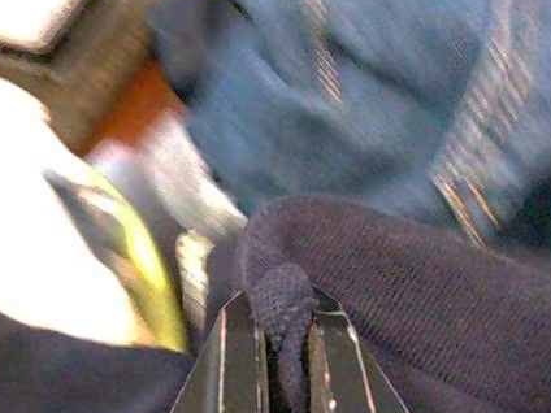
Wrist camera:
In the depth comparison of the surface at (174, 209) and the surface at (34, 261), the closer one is the surface at (34, 261).
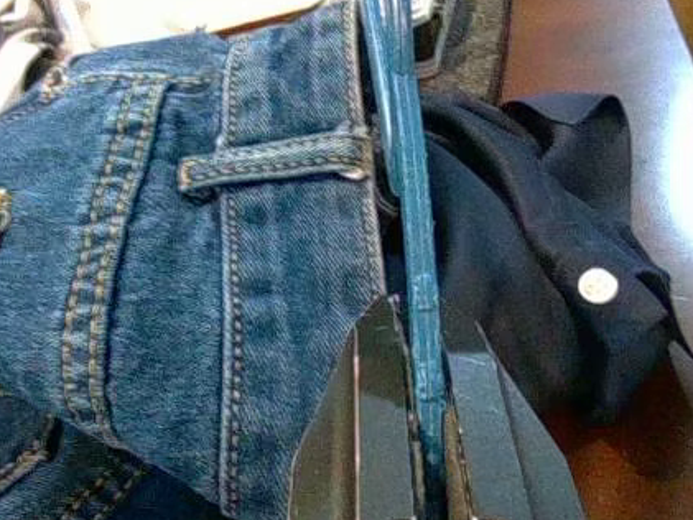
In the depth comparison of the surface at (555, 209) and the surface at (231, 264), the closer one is the surface at (231, 264).
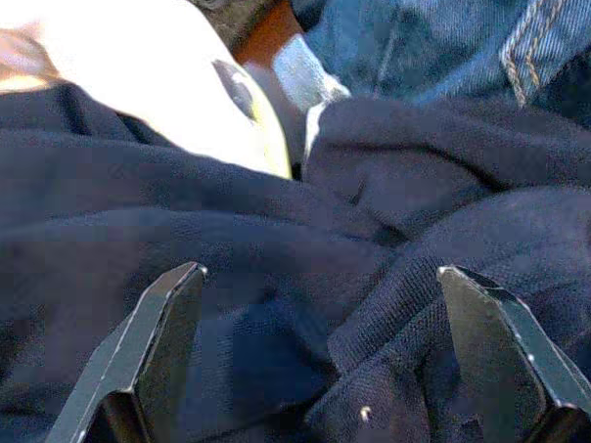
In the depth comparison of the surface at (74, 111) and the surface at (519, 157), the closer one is the surface at (519, 157).
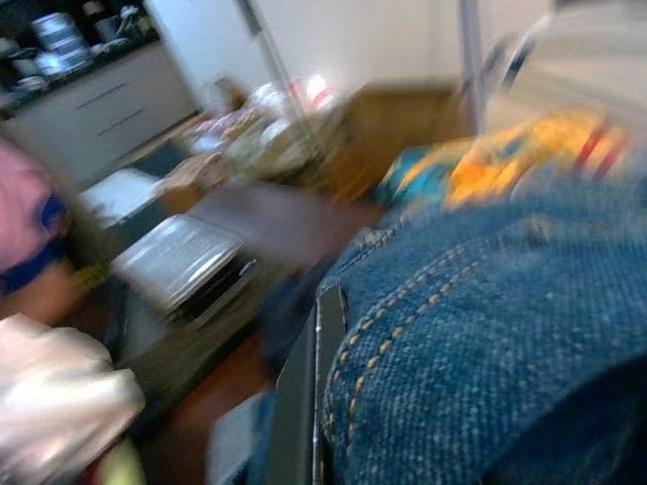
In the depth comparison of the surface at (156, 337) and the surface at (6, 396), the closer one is the surface at (6, 396).
